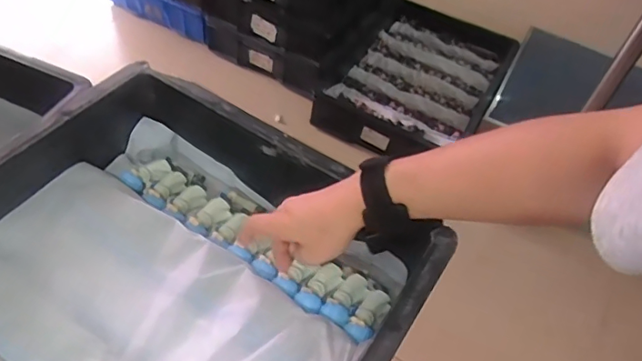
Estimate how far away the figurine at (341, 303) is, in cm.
51.6
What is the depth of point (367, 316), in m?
0.491
